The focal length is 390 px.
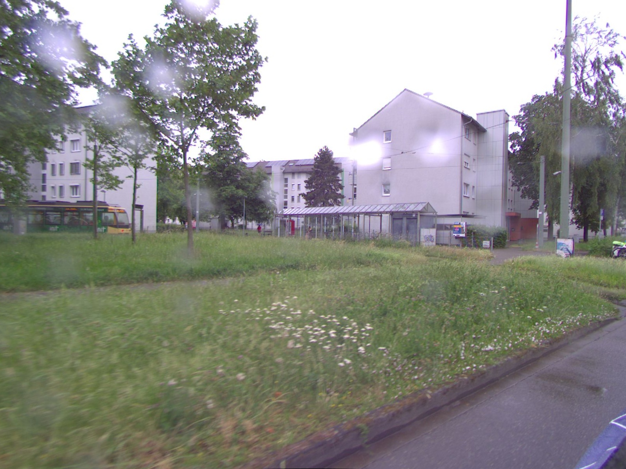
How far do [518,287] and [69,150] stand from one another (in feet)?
174

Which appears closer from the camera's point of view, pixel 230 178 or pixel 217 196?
pixel 230 178

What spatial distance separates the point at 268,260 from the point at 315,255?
6.36 ft

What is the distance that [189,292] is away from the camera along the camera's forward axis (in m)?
6.20

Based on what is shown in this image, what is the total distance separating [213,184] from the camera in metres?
45.3

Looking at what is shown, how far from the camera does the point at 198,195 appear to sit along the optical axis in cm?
4194

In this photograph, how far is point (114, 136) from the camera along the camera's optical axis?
1903 centimetres

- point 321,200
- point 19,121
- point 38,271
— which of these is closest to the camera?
point 38,271

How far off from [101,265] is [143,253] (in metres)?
4.65

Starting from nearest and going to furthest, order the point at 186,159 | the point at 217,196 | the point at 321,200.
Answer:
the point at 186,159 → the point at 217,196 → the point at 321,200

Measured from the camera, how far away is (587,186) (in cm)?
3644

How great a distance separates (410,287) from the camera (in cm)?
615

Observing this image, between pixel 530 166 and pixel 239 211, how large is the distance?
32.4 m

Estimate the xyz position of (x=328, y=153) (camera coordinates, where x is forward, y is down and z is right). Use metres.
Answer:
(74.96, -15.21, 3.05)

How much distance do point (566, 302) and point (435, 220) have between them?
24498 millimetres

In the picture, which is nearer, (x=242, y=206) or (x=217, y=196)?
(x=242, y=206)

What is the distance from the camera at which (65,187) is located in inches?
1859

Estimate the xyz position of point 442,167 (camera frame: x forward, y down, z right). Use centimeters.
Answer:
(3613, -603, 1208)

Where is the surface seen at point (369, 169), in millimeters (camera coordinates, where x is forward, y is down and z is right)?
(40760, -6636, 5992)

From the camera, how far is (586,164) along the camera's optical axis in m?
29.5

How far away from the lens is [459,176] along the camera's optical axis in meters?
35.5

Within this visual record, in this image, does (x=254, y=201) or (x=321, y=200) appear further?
(x=321, y=200)

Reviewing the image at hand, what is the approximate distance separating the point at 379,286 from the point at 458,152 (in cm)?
3200
